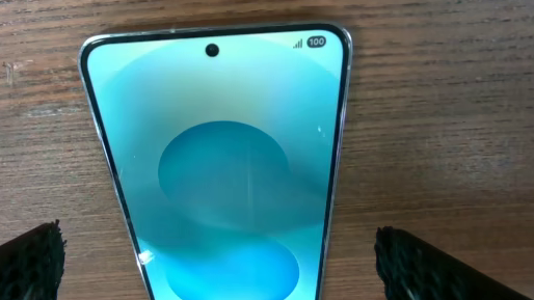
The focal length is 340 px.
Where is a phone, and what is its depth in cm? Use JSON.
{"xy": [218, 100], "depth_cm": 9.2}
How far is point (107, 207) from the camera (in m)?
0.12
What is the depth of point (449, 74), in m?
0.10
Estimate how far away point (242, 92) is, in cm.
9.1
